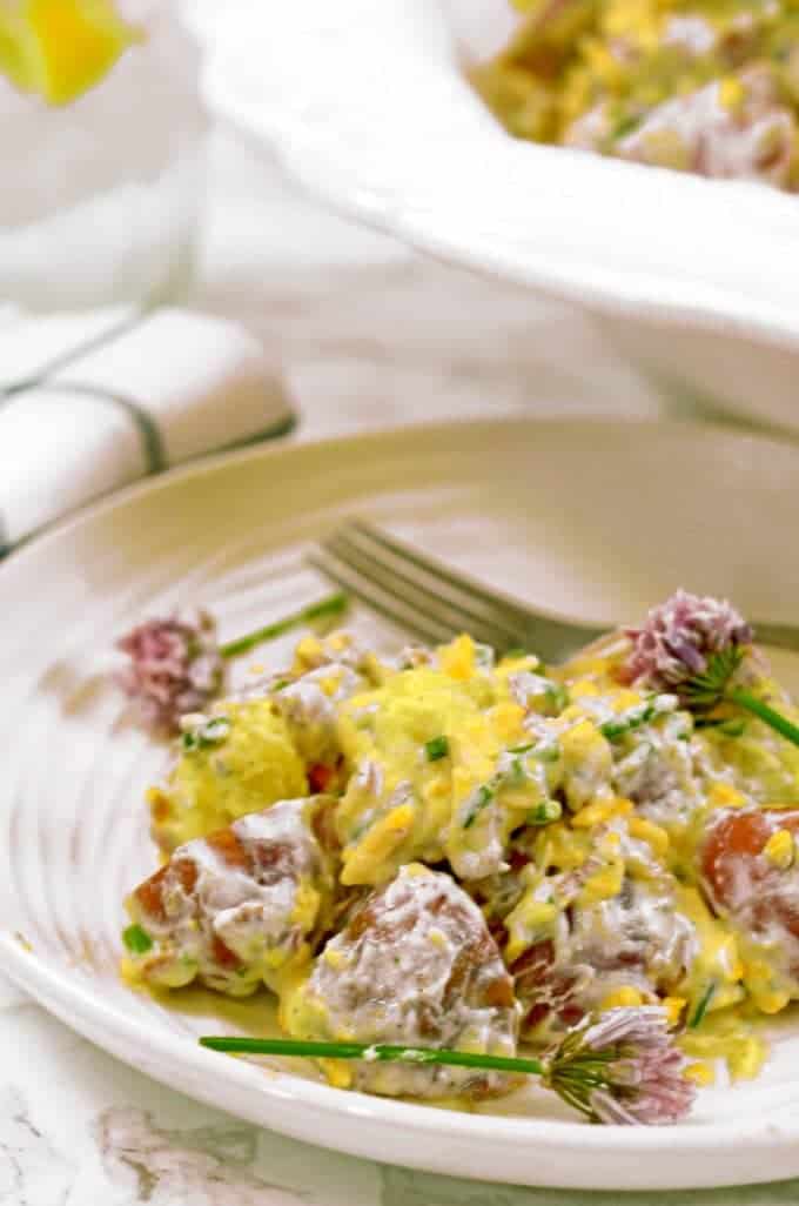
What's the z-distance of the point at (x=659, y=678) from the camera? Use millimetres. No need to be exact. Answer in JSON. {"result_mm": 569}
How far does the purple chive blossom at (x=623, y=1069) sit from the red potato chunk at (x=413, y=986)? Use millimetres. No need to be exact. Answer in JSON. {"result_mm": 40}
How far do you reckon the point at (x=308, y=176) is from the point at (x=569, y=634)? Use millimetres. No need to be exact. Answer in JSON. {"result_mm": 124}
